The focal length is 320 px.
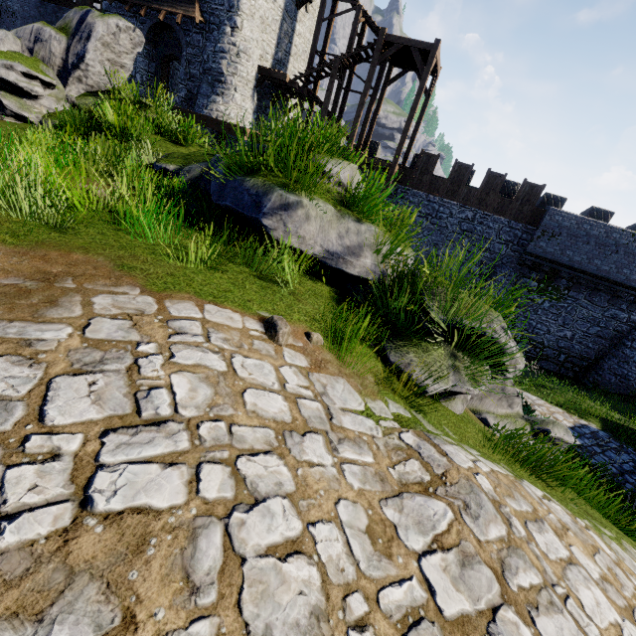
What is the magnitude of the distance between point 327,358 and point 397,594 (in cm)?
190

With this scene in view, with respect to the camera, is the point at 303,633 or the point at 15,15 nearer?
the point at 303,633

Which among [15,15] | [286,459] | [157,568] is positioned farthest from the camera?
[15,15]

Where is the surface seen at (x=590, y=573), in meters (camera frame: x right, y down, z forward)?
(1.91, 1.79, 2.23)

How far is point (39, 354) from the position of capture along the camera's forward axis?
1.72 m

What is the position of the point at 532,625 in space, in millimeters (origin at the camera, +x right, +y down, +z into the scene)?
(1058, 1520, 1571)

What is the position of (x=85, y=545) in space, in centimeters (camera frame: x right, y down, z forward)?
(-78, 76, 107)

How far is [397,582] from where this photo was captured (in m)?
1.48

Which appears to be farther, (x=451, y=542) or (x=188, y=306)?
(x=188, y=306)

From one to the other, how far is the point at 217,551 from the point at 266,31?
83.9 ft

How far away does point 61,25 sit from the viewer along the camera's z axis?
948cm

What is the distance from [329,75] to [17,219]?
22.6 metres

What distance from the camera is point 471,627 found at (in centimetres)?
144

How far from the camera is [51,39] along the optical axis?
29.6 feet

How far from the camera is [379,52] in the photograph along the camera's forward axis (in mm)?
17281

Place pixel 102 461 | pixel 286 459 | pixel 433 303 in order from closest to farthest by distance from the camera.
pixel 102 461 → pixel 286 459 → pixel 433 303

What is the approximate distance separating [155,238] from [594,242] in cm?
2212

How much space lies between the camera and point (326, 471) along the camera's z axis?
6.09 feet

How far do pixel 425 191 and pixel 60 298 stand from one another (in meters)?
21.0

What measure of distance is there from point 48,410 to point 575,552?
11.5 feet

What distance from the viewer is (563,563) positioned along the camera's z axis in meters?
2.12

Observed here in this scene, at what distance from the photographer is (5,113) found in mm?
8172
